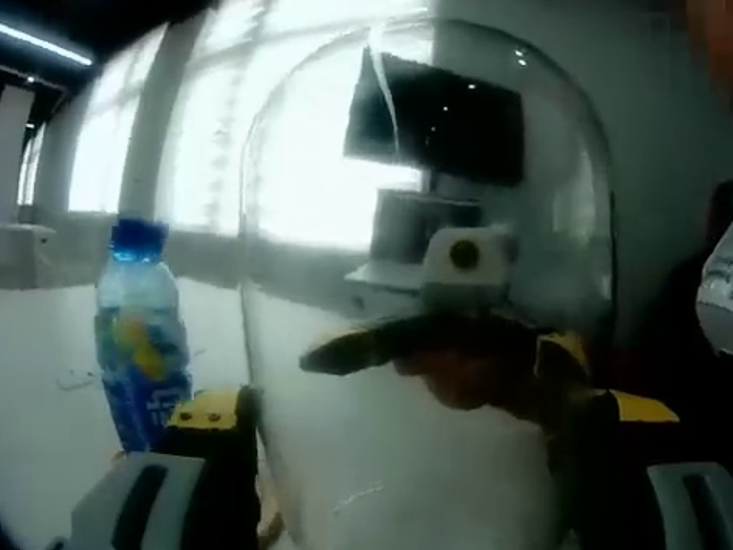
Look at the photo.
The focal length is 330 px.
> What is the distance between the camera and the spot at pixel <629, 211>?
897 millimetres
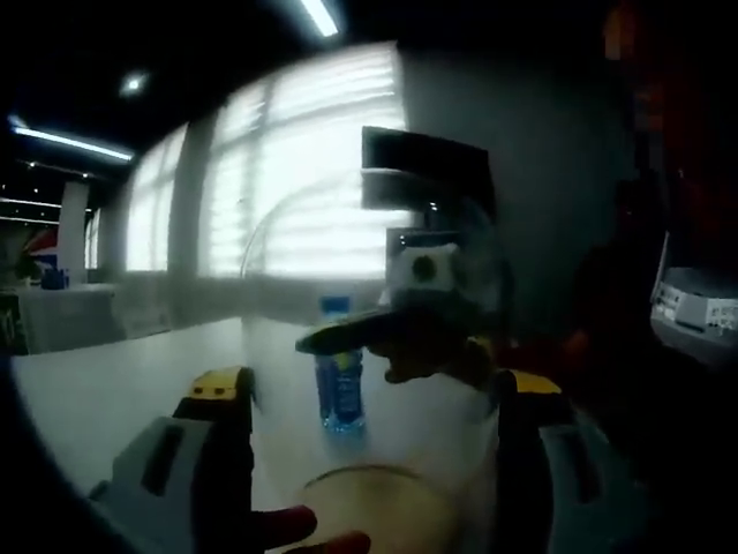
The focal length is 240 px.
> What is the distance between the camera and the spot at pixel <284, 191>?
1565 millimetres
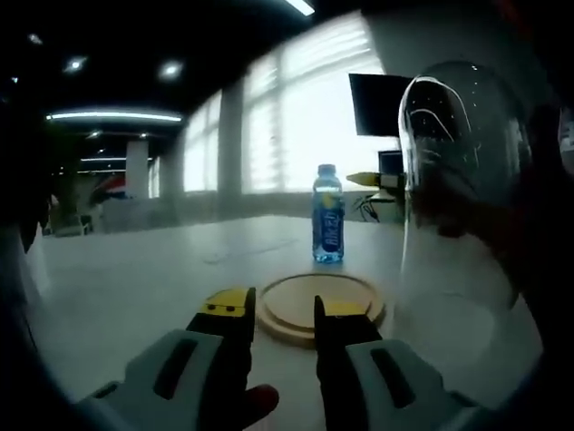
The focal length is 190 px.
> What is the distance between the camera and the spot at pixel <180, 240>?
647 millimetres
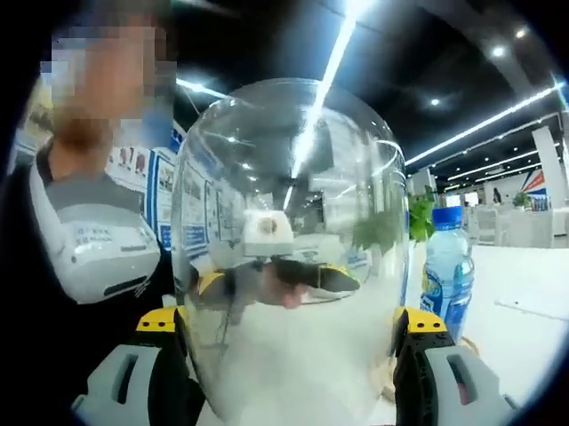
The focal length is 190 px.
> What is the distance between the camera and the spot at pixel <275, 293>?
68 millimetres
